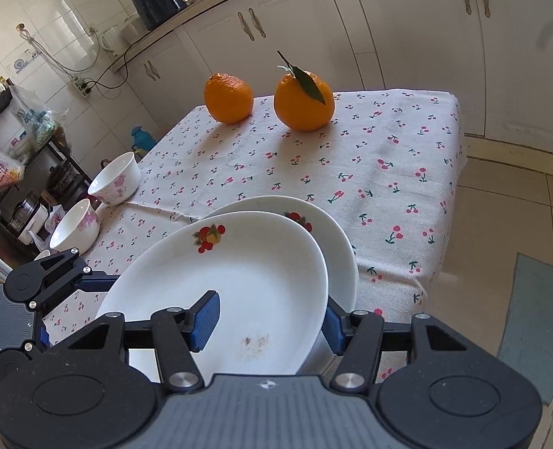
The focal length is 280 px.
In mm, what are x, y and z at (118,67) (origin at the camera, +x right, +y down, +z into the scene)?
(-1047, -1073, 1464)

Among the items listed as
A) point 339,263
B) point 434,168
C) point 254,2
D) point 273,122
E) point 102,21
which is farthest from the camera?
point 102,21

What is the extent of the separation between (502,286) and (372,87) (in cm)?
80.7

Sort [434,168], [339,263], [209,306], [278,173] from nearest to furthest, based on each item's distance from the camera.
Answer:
[209,306], [339,263], [434,168], [278,173]

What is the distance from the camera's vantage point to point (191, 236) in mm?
210

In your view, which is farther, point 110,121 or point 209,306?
point 110,121

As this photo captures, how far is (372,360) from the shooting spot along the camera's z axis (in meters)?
0.064

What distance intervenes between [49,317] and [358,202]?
0.491m

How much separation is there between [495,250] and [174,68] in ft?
5.554

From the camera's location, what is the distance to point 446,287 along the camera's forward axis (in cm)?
66.5

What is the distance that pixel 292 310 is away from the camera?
0.152 meters

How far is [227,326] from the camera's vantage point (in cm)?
17.1

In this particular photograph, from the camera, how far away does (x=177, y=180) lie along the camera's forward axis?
418mm

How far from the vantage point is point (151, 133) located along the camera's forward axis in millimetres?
1916

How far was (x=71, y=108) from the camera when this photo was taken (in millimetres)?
1380

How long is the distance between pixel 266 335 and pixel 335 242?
0.242 ft

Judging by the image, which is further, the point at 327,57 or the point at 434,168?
the point at 327,57

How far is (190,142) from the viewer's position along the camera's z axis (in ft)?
1.641

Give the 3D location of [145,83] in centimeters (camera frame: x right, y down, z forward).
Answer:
(-86.8, -95.7, 157.2)

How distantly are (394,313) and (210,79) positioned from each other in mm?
437

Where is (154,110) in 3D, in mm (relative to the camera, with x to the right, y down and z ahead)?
(-876, -835, 1797)

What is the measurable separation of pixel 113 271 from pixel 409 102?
46.5 cm
